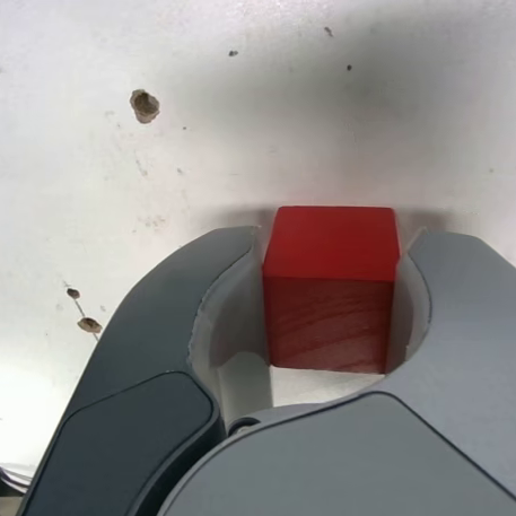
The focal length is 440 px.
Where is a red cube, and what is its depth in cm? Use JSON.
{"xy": [330, 262], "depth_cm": 12.2}
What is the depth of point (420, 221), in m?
0.150
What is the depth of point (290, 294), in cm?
12.1
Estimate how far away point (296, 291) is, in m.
0.120
